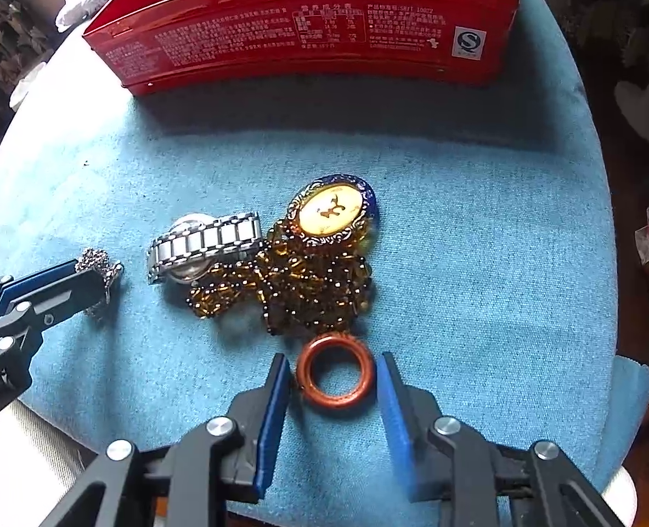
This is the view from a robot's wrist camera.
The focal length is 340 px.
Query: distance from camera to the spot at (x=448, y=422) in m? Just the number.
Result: 0.073
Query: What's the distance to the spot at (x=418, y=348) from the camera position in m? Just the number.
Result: 0.120
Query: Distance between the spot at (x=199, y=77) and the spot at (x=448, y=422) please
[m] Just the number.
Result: 0.215
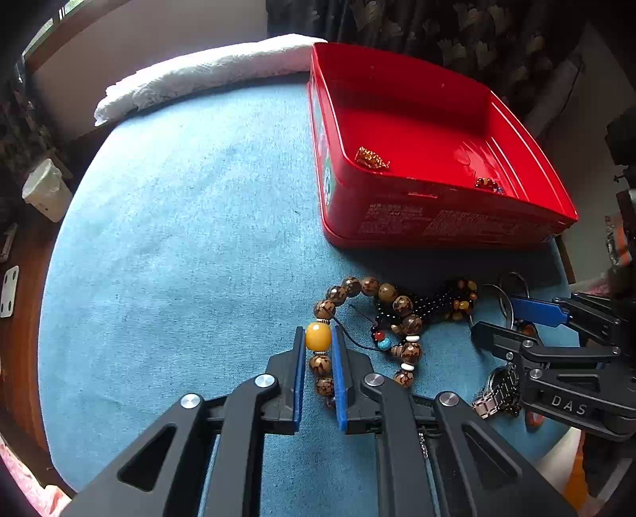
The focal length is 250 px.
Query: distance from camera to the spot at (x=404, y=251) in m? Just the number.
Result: 0.162
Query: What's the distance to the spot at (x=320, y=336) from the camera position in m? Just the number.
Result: 0.112
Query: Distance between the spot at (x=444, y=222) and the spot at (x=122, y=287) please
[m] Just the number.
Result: 0.217
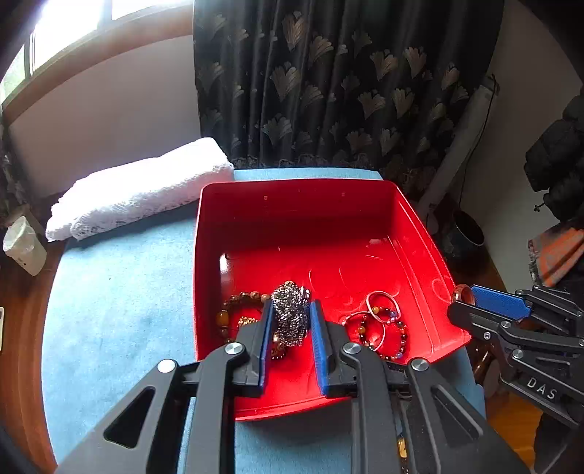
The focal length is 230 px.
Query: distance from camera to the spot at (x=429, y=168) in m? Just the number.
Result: 0.984
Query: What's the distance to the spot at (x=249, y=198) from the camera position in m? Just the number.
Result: 0.256
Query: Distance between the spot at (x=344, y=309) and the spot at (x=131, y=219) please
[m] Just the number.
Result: 0.304
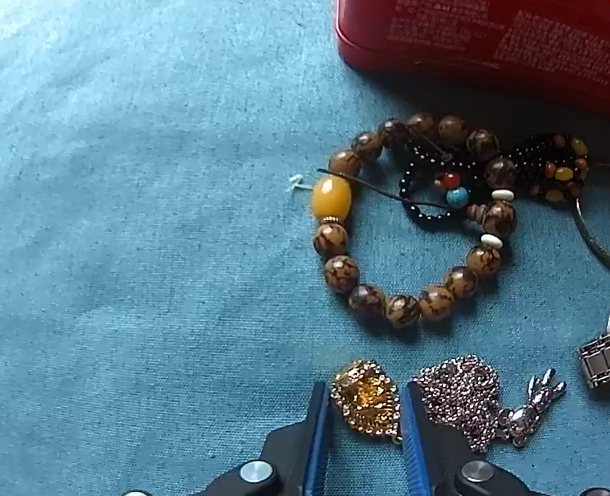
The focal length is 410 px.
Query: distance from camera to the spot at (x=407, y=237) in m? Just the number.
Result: 0.137
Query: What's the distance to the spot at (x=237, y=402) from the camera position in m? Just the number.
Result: 0.120
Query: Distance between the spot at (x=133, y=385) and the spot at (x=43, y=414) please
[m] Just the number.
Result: 0.042
